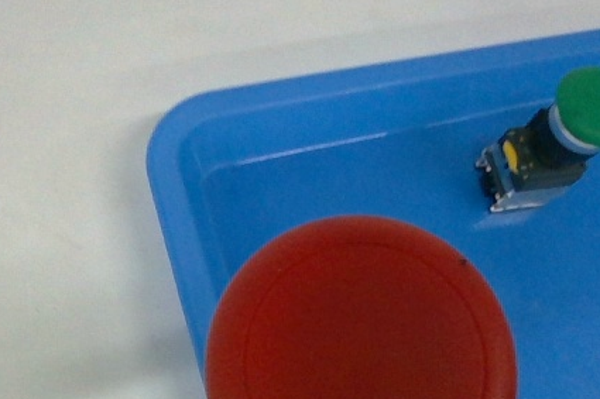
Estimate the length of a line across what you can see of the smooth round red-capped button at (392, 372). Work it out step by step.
Real span ≈ 3.6 cm
Opposite edges: (206, 372), (516, 372)
Span in the image = 516 − 206 = 310 px
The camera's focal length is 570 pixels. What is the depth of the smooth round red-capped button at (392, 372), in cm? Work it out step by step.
Distance = focal length × real span / span in the image = 570 × 3.6 / 310 = 6.6 cm
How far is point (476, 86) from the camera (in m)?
0.305
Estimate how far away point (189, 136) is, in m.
0.256
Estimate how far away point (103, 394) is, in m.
0.245
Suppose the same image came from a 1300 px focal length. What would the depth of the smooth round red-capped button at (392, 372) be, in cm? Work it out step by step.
Distance = focal length × real span / span in the image = 1300 × 3.6 / 310 = 15.1 cm
